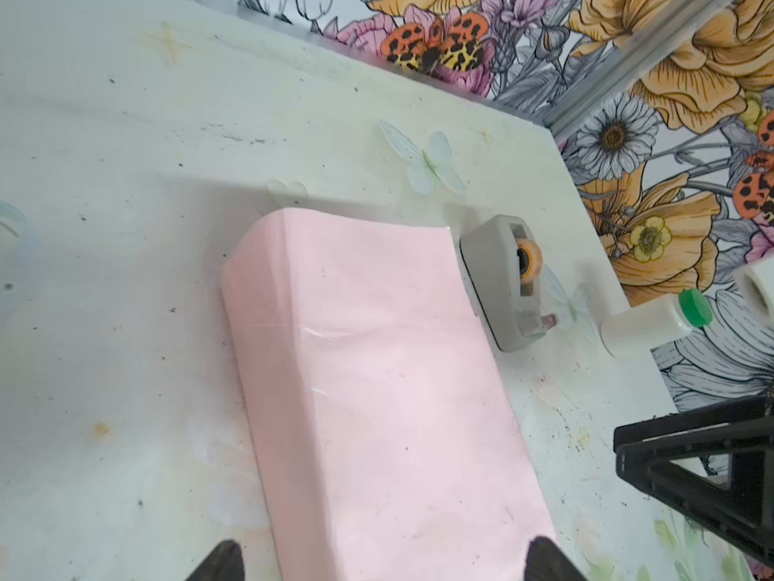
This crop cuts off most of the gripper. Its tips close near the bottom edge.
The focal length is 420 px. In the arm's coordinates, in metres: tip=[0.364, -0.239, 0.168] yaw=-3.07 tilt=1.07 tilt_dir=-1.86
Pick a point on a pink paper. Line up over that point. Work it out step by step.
Pink paper: at (404, 498)
Where the gripper would land: (210, 573)
Offset right in the image ≈ 0.063 m
Offset up in the image ≈ 0.029 m
Image right, in the arm's axes = (cos(yaw), sin(yaw)) = (cos(-3.07), sin(-3.07)) = (-0.997, -0.072)
Image up, in the arm's axes = (-sin(yaw), cos(yaw)) = (0.072, -0.997)
Move = offset right · image right + offset up · image up = 0.063 · (-0.997, -0.072) + 0.029 · (0.072, -0.997) = (-0.061, -0.033) m
New position = tip + move = (0.364, -0.239) + (-0.061, -0.033) = (0.303, -0.272) m
Length of the move = √((-0.061)² + (-0.033)²) = 0.069 m
Lined up before moving (within 0.02 m)? 0.069 ≥ 0.02, so no
